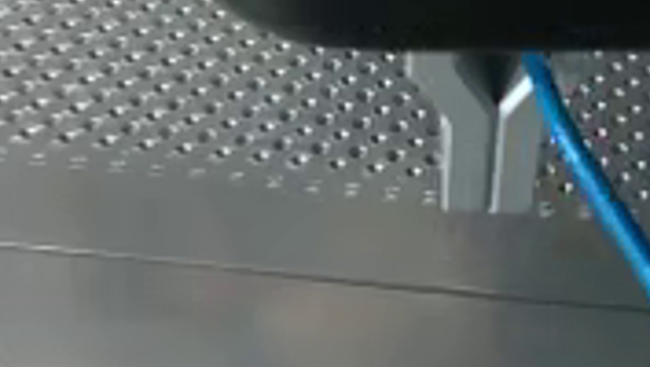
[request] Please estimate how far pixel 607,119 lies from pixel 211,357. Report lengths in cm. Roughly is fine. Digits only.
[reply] 25
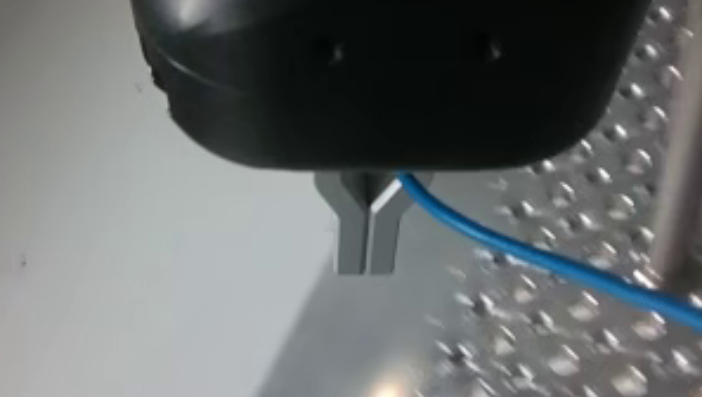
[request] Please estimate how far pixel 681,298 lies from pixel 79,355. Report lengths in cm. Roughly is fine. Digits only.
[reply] 22
